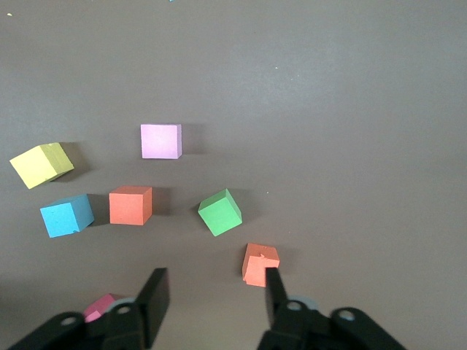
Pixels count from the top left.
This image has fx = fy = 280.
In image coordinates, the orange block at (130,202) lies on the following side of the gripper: left.
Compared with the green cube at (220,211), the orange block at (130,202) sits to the left in the photo.
